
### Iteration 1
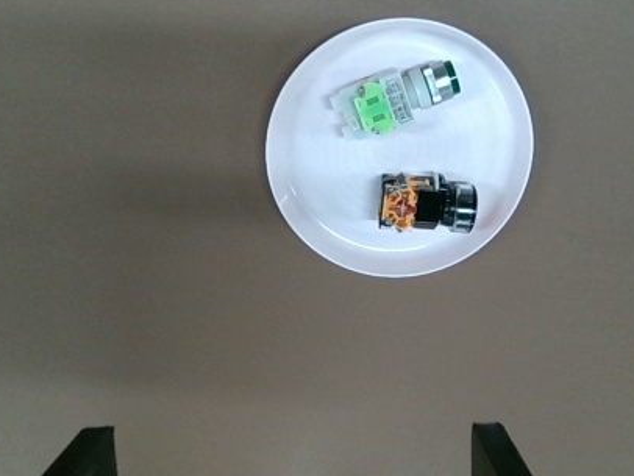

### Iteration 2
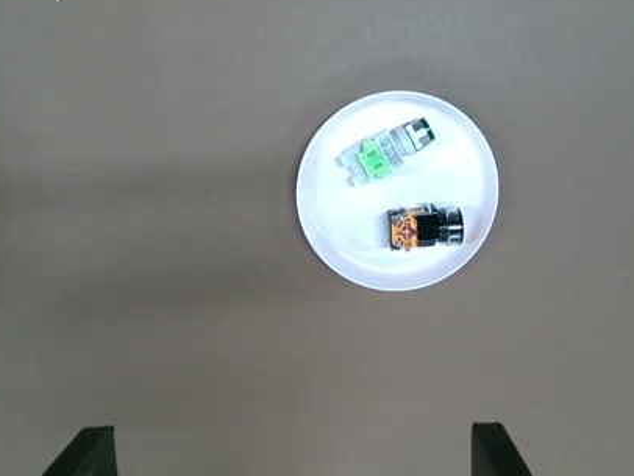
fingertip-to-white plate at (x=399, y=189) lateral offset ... Right: 0.076 meters
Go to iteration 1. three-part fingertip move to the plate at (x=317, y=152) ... Right: 0.003 meters, then up: 0.074 meters, then forward: 0.277 meters
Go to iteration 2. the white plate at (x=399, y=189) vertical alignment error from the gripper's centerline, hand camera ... Up: 0.038 meters
